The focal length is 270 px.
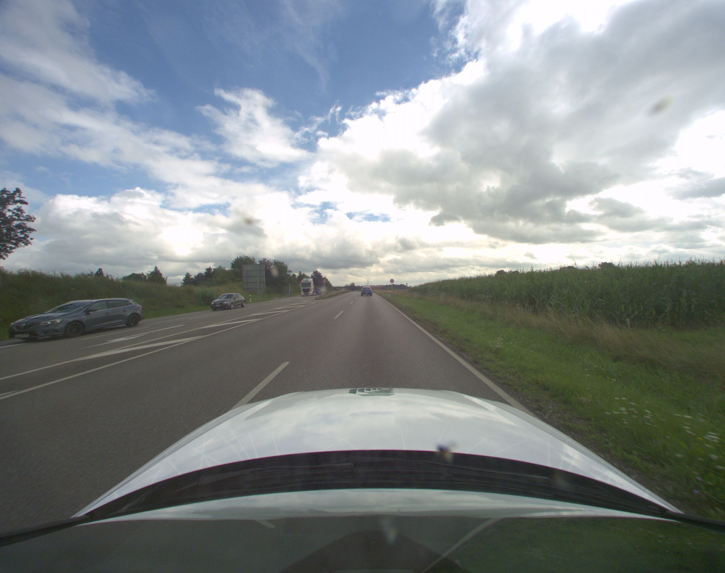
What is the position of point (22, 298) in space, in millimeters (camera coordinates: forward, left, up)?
(15712, 19990, -776)

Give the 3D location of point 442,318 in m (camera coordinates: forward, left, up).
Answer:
(12.45, -3.43, -1.54)

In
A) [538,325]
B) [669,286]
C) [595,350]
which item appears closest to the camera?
[595,350]

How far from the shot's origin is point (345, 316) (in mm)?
14028

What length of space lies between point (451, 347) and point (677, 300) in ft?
27.7

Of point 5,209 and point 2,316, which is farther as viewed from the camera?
point 5,209

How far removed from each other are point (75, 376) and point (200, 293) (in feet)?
93.4

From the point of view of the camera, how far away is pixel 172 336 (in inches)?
369

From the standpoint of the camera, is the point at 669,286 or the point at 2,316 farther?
the point at 2,316

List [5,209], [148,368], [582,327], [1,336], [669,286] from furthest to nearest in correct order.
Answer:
1. [5,209]
2. [1,336]
3. [669,286]
4. [582,327]
5. [148,368]

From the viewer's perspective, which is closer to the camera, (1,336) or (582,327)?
(582,327)

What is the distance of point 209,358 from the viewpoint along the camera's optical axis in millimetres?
6122

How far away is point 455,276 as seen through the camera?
30904mm

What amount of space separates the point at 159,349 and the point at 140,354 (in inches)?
16.5

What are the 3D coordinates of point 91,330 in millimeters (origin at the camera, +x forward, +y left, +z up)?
(11271, 11452, -1874)

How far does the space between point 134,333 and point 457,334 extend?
12344mm

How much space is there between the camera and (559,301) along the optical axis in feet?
31.4

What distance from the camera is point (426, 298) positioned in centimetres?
2650

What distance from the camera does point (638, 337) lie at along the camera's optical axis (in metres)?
5.84

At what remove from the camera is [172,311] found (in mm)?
24533

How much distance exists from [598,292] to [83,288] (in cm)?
3032

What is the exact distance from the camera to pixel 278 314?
53.7ft

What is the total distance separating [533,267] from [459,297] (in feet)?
17.5
